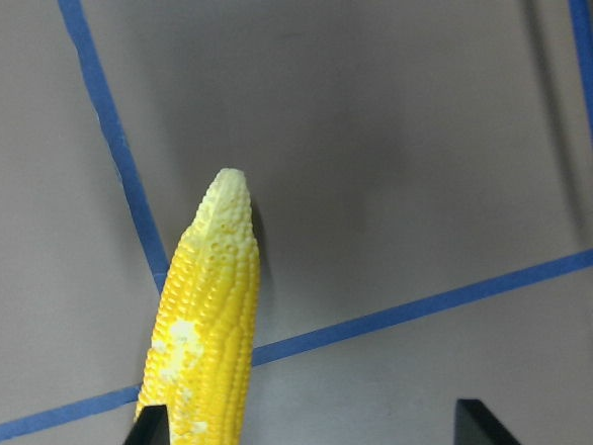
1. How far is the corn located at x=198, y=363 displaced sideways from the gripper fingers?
left: 1.8 in
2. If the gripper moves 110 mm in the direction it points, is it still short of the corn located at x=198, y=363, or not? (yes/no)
no
